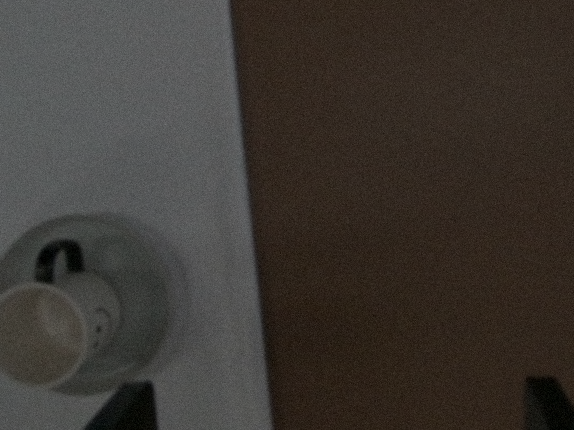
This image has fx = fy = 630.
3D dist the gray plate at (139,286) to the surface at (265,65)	0.261 m
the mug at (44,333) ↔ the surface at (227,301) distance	0.192 m
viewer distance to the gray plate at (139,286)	0.677 m
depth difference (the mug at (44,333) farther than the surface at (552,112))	0.102 m
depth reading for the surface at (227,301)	0.671 m
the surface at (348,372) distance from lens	0.657 m
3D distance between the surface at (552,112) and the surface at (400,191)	0.174 m
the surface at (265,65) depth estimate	0.641 m
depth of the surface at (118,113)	0.672 m
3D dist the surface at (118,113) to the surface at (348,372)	0.357 m
